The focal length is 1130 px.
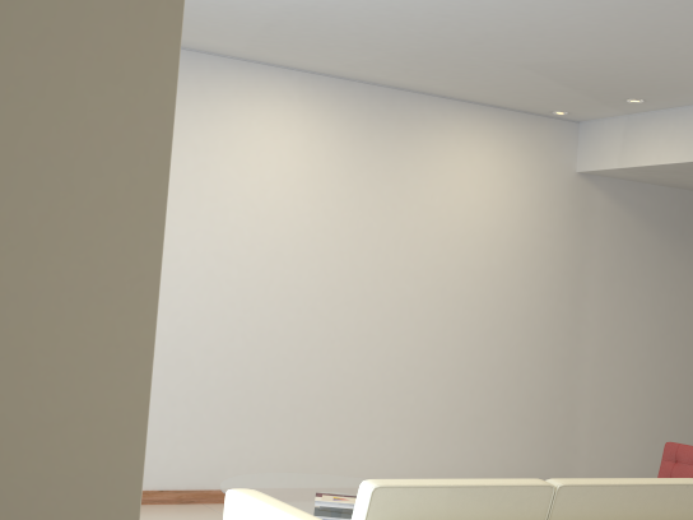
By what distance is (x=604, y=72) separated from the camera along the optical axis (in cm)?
766

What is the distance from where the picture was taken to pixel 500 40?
699 centimetres

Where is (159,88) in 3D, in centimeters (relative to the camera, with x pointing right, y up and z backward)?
(-28, 26, -169)

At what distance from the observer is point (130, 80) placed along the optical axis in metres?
1.67

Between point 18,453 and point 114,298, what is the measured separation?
258mm

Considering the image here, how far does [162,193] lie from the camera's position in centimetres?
170

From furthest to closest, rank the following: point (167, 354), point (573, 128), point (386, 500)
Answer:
point (573, 128)
point (167, 354)
point (386, 500)

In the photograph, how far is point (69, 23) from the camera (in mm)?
1625

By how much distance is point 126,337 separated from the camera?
1.67 metres

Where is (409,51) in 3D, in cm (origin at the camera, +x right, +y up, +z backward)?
(42, 138, -749)

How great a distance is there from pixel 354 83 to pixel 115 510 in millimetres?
7131

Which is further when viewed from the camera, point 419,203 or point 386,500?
point 419,203

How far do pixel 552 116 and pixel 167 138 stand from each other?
813 cm

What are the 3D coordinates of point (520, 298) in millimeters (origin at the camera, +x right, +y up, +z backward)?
(1435, -320, -9369)

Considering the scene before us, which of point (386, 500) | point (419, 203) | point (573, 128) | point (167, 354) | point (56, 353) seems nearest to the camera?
point (56, 353)

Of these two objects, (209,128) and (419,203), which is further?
(419,203)

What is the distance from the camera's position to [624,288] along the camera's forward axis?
9931 millimetres

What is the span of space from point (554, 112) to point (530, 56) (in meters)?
1.98

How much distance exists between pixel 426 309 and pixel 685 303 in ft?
9.21

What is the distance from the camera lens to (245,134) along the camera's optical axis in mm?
8128

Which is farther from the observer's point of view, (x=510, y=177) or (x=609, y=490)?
(x=510, y=177)

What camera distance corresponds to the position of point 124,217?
167 cm

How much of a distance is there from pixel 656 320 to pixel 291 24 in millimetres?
4837
